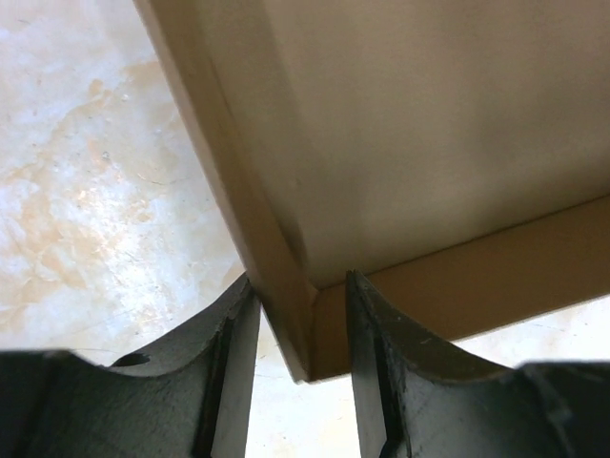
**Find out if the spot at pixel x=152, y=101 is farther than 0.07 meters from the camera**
yes

